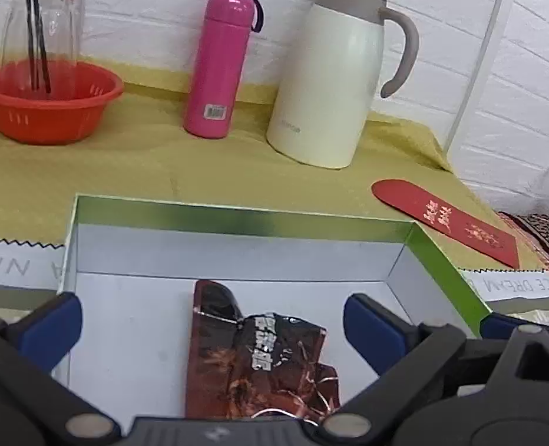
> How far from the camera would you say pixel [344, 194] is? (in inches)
21.6
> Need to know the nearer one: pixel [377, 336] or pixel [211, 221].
pixel [377, 336]
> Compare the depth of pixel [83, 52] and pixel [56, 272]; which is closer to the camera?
pixel [56, 272]
